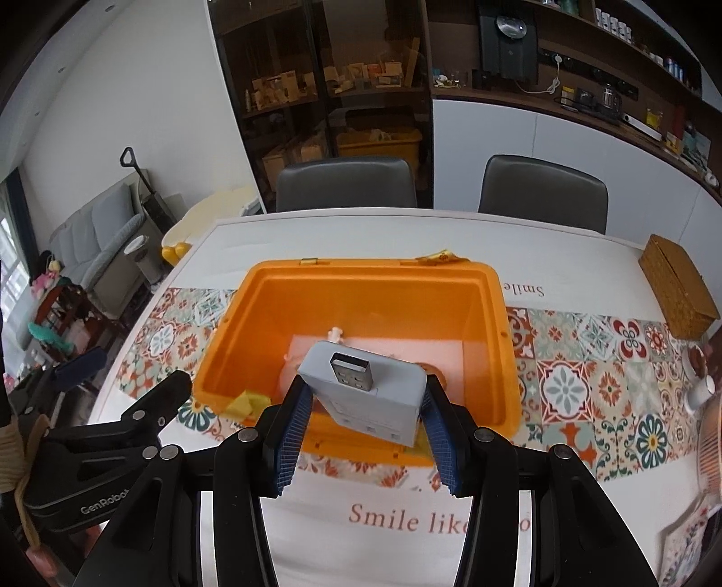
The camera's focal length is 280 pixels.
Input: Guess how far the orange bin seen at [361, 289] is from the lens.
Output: 32.6 cm
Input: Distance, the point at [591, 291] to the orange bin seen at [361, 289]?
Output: 46.0 cm
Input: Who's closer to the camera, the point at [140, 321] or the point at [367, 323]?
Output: The point at [367, 323]
